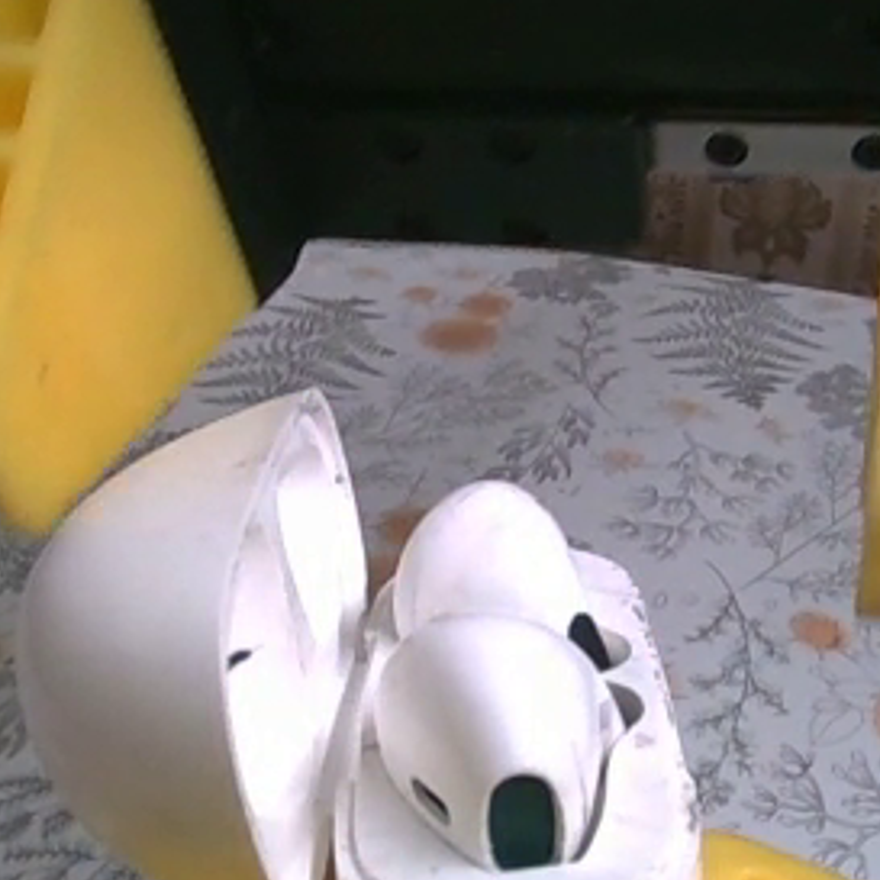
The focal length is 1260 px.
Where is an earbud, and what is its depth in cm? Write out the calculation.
Location: (494, 713)
Opposite edges: (458, 849), (519, 616)
Size in the image = sqrt((519 - 458)**2 + (849 - 616)**2) = 241 px
Physical size ~ 1.3 cm
Distance from the camera = focal length * physical size / size in the image = 1260 * 1.3 / 241 = 6.8 cm
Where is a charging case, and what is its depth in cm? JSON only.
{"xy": [207, 643], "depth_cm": 6.0}
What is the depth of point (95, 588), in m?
0.065
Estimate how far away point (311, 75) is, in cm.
17.1
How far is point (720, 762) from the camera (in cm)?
40.3
